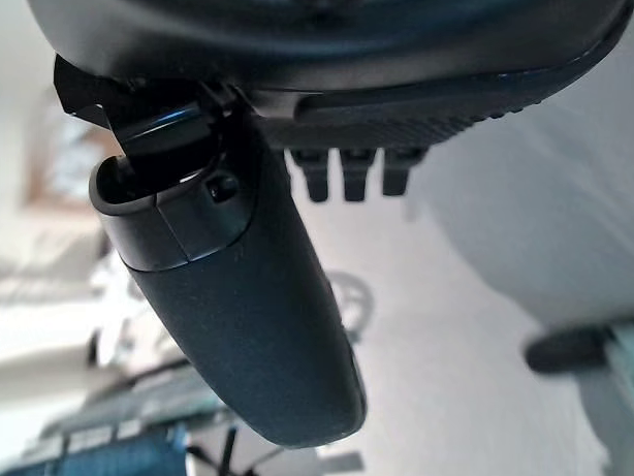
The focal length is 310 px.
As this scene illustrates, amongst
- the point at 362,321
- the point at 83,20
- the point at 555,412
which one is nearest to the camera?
the point at 83,20

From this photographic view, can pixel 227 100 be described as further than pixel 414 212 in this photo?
No

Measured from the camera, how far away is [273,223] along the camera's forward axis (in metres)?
0.068

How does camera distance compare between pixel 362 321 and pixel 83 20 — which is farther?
pixel 362 321

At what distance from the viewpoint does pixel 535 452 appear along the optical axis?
499 mm

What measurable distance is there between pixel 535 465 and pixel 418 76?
0.690m

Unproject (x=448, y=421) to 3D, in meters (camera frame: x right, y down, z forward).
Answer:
(0.247, 0.346, 0.575)

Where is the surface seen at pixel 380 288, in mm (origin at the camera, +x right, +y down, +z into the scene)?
(141, 113, 688)

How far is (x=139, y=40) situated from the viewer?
0.046 m

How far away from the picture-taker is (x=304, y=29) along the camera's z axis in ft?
0.144

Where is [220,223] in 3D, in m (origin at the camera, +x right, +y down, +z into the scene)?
(-0.019, -0.003, 0.060)

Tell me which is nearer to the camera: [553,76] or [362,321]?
[553,76]

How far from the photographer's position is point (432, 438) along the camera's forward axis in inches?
23.15

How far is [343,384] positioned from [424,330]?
22.95 inches

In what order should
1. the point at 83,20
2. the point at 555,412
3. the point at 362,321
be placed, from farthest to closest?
the point at 362,321
the point at 555,412
the point at 83,20

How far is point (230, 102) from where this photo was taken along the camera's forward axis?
61 mm

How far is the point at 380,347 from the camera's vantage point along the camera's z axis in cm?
67.2

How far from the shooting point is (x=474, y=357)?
0.566m

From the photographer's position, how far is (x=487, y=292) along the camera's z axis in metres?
0.570

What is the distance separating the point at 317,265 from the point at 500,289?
1.917 ft

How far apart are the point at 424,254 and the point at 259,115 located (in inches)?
24.62

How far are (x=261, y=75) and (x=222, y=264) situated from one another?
0.116 feet

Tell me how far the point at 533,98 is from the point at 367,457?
0.793 metres
